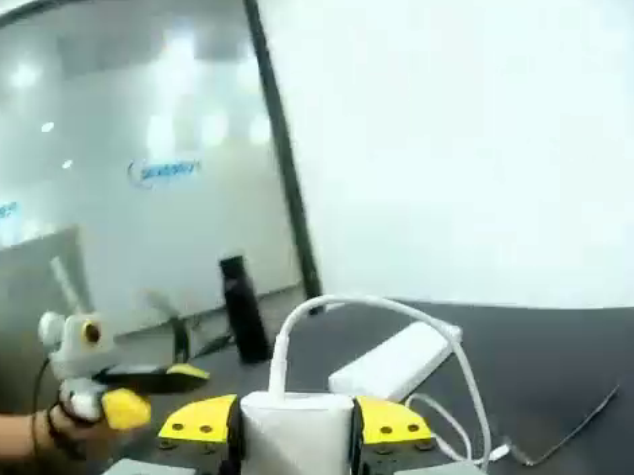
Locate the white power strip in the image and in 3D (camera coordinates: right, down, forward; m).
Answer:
(395, 361), at (0.109, 0.167, 0.355)

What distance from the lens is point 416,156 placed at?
638 millimetres

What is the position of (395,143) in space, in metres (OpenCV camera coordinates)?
(0.198, -0.241, 0.679)

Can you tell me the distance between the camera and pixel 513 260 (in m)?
0.48

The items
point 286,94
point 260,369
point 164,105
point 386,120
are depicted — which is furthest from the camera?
point 286,94

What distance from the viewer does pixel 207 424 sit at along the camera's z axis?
2.85 inches

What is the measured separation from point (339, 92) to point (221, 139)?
17.54 inches

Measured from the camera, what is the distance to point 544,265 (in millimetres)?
422

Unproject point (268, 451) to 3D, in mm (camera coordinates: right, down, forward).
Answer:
(-17, 78, 82)

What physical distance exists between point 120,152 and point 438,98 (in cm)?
91.9

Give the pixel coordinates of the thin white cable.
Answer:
(330, 299)

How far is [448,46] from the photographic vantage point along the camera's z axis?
0.48 meters

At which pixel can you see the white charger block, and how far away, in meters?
(299, 452), 0.081 meters

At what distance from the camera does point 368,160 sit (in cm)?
76.4

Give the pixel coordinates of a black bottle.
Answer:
(247, 311)

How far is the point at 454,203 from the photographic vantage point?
0.58 m

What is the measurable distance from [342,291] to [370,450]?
2.962ft

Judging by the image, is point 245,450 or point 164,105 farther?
point 164,105

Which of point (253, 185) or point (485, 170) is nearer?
point (485, 170)

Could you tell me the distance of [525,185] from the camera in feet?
1.43

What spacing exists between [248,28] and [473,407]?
58.58 inches
